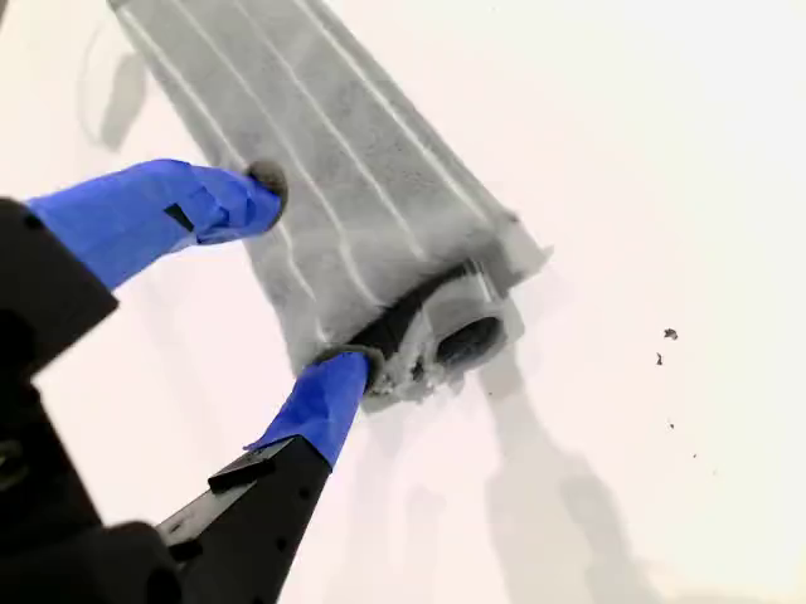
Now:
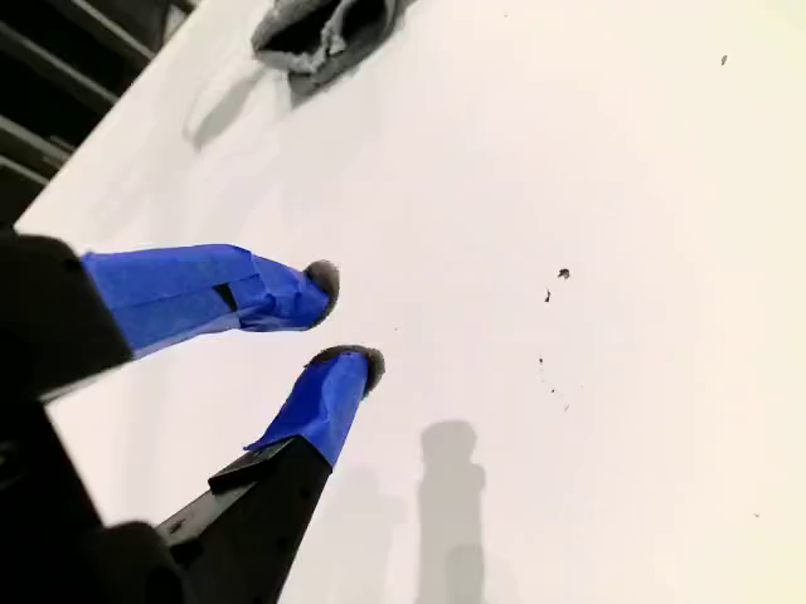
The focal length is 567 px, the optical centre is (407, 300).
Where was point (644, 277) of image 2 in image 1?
[760, 337]
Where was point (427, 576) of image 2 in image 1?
out of view
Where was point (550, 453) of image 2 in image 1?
[703, 514]
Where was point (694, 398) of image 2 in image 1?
out of view
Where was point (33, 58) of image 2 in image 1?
out of view
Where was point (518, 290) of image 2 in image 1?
[619, 349]
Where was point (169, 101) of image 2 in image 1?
[63, 94]
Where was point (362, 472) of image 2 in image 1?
[503, 535]
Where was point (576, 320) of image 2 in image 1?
[695, 382]
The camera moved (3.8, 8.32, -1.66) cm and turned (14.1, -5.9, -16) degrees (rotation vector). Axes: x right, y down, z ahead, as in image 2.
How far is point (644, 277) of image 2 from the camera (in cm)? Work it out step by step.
Same point in image 1: (760, 337)
Lens distortion: small
With the camera's turn undone = (760, 337) rotated by (-14.1, 5.9, 16) degrees = (828, 612)
Parallax in y = 612 - 277 = 335 px
Pixels from centre = 612 - 300 = 312 px
Depth = (focal length × move down - pixels from centre × move ahead) / parallax = (567 × 8.32 - 312 × (-1.66)) / 335 = (4717.44 - (-517.92)) / 335 = 5235.36 / 335 = 15.6 cm
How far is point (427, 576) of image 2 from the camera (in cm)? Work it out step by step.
Same point in image 1: out of view, so can't triangulate
Estimated depth ≈ 16.1 cm
